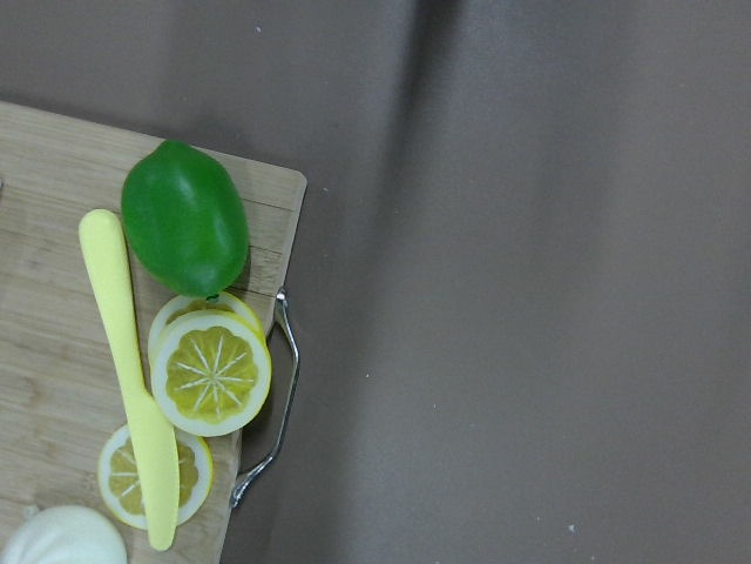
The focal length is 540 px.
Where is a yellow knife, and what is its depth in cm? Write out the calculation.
Position in the image: (100, 232)
Edges: (97, 209), (173, 537)
Size in pixels = √((173 - 97)² + (537 - 209)²) = 337 px
True size ≈ 17.1 cm
Depth = focal length × true size / size in pixels = 540 × 17.1 / 337 = 27.4 cm
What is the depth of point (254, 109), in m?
0.291
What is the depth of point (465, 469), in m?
0.291
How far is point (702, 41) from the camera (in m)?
0.283
